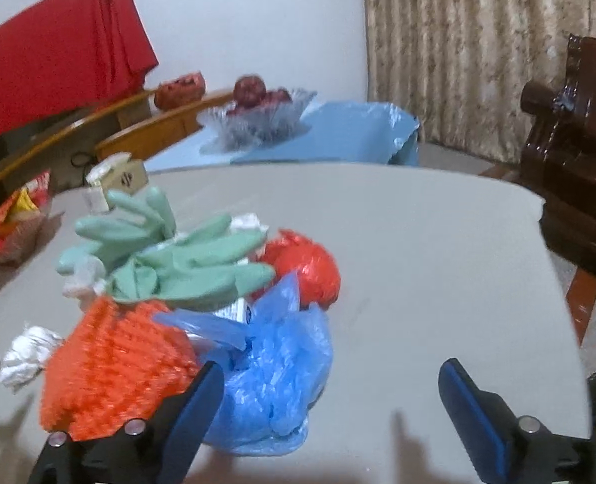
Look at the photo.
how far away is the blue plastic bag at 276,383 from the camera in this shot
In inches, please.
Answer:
5.4 inches
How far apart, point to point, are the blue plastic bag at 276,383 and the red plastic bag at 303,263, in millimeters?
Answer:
95 millimeters
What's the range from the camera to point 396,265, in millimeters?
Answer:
252 millimeters
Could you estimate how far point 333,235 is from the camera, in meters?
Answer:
0.303 meters
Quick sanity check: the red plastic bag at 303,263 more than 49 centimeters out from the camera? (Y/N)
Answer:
N
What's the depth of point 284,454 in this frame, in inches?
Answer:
5.5 inches
